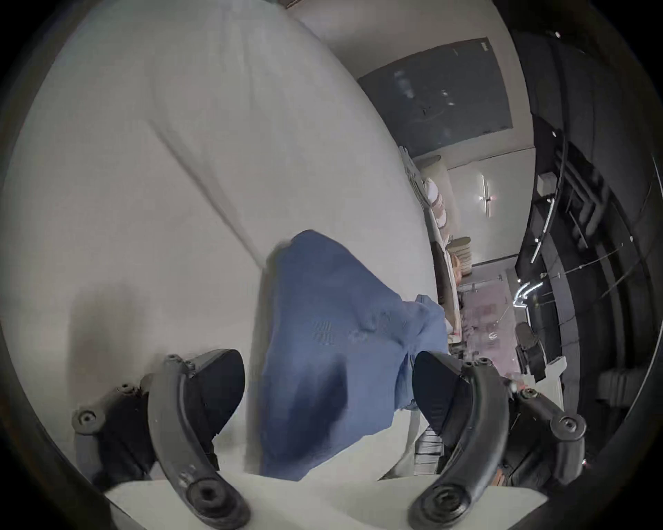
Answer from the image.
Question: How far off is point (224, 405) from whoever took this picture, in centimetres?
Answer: 6.5

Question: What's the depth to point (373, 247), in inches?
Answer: 11.5

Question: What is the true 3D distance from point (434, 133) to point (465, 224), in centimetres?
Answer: 222.7

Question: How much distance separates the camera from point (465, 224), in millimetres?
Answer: 3546

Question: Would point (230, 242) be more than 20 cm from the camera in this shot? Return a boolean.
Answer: false

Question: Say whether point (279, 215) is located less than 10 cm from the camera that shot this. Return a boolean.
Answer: false

